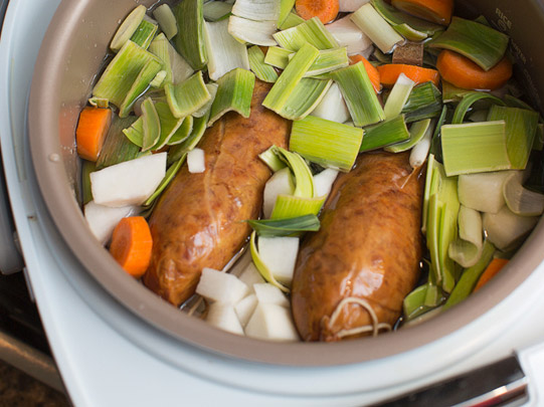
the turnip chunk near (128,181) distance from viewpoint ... 0.399 metres
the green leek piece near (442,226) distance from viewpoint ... 0.392 metres
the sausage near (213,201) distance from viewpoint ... 0.391 metres
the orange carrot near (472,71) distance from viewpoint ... 0.422 metres
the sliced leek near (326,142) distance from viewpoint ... 0.413 metres
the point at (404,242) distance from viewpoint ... 0.387 metres
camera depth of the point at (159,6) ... 0.441 metres
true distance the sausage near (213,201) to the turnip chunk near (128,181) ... 0.039 metres
